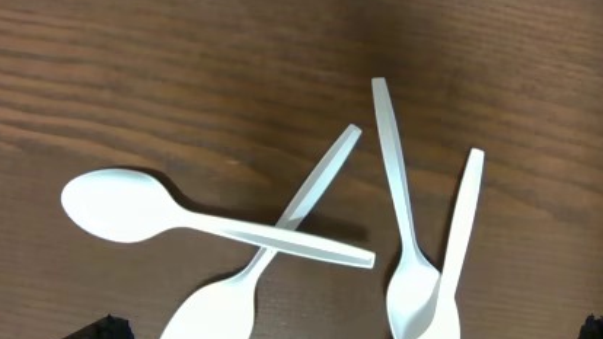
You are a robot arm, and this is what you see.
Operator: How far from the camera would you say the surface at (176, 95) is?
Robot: about 27.5 centimeters
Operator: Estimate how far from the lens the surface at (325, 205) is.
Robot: about 26.0 centimeters
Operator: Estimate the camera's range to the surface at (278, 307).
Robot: about 24.9 centimeters
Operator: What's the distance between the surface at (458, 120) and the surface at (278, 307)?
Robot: about 14.6 centimeters
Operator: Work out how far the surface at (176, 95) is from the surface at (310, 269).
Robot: about 12.3 centimeters
